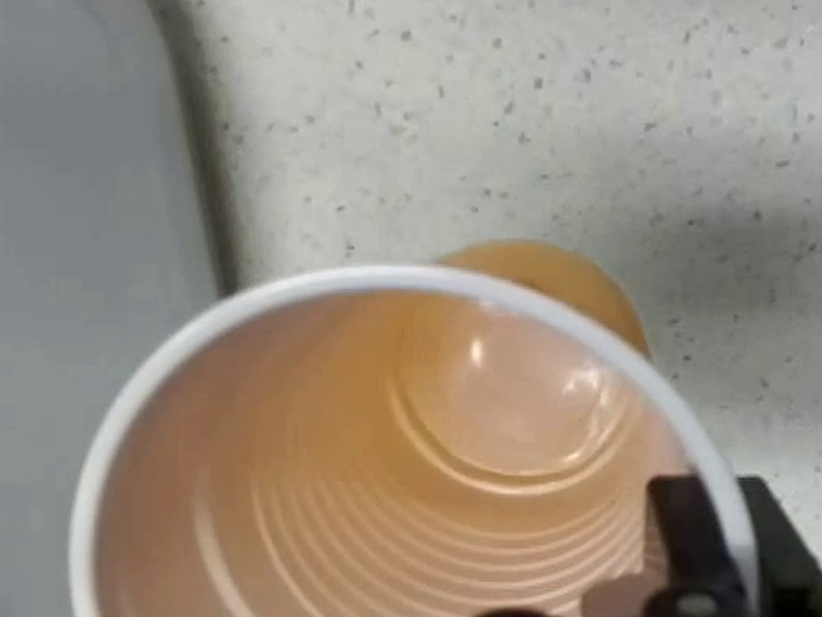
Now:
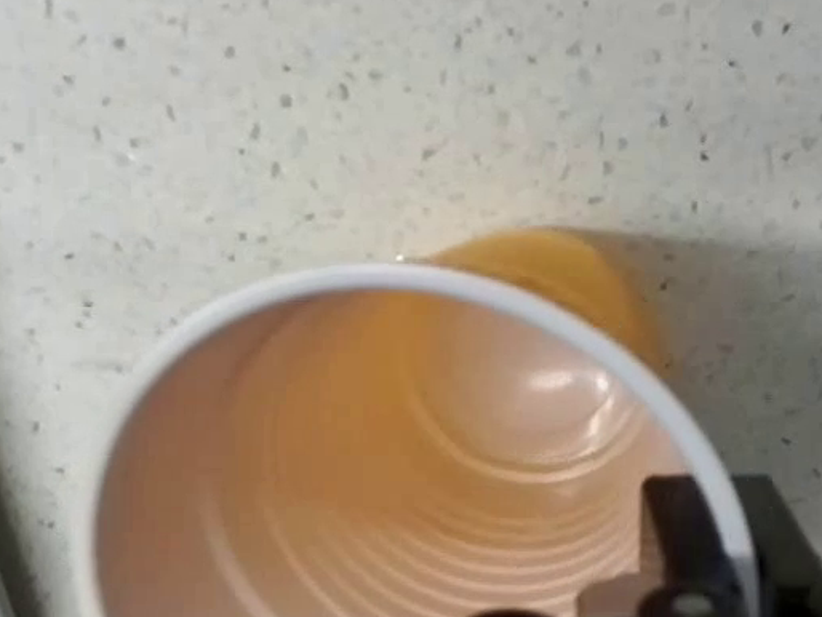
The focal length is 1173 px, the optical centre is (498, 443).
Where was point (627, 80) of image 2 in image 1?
[817, 68]
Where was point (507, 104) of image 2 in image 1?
[717, 87]
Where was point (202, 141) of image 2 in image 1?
[461, 116]
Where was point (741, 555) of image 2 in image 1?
on the gripper
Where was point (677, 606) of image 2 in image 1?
on the gripper
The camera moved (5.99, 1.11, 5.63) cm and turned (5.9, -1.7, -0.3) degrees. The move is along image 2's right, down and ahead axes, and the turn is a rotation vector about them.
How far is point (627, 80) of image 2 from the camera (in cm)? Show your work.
Same point in image 1: (817, 68)
Lens distortion: small
With the camera's turn undone = (817, 68) rotated by (-5.9, 1.7, 0.3) degrees = (847, 196)
Shift in x = 847 - 627 = 220 px
Pixels from centre = 847 - 498 = 349 px
Depth = (focal length * move right - pixels from centre * move ahead) / shift = (1173 * 5.99 - 349 * 5.63) / 220 = (7026.27 - 1964.87) / 220 = 5061.4 / 220 = 23.0 cm
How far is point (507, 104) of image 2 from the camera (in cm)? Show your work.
Same point in image 1: (717, 87)
Lens distortion: small
With the camera's turn undone = (717, 87) rotated by (-5.9, 1.7, 0.3) degrees = (749, 215)
Shift in x = 749 - 507 = 242 px
Pixels from centre = 749 - 498 = 251 px
Depth = (focal length * move right - pixels from centre * move ahead) / shift = (1173 * 5.99 - 251 * 5.63) / 242 = (7026.27 - 1413.13) / 242 = 5613.14 / 242 = 23.2 cm
